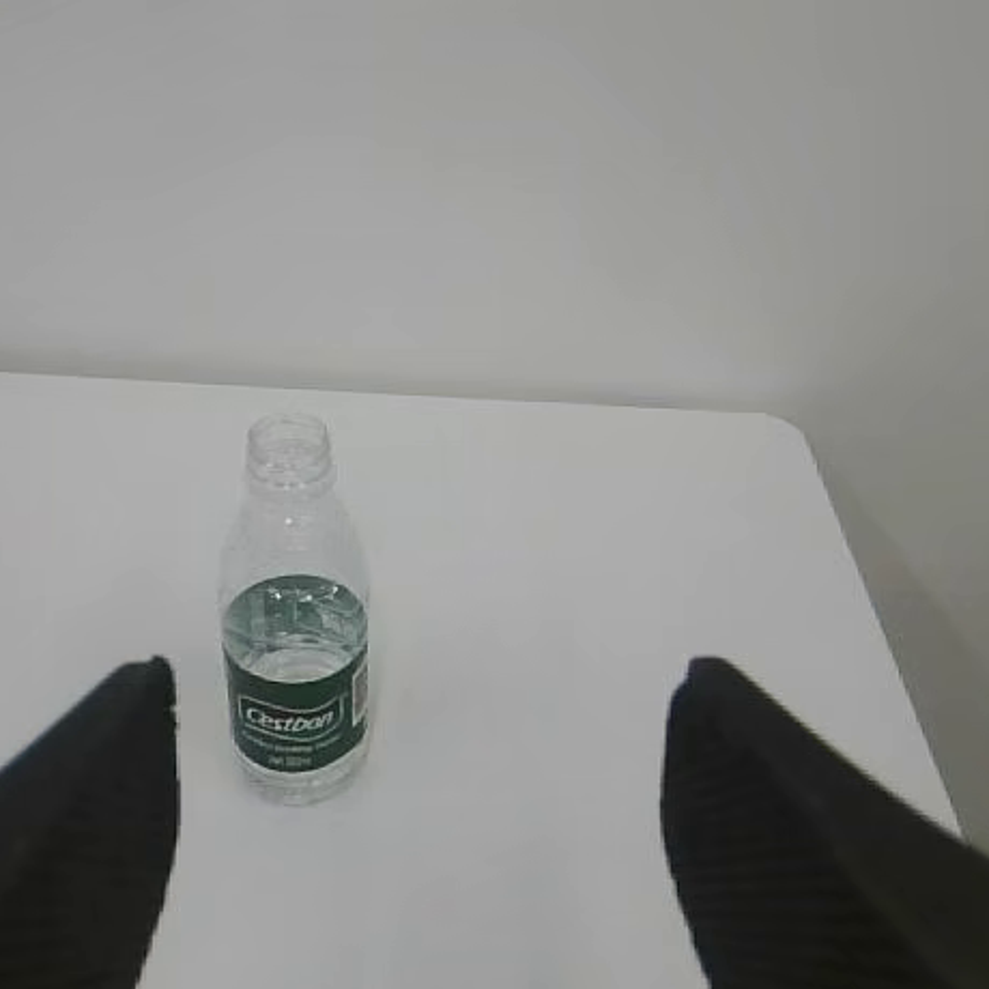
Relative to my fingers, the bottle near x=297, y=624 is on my left.
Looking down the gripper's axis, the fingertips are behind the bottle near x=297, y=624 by 9.1 in.
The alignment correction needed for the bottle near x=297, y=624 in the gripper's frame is 1.6 in to the left and 5.3 in down.
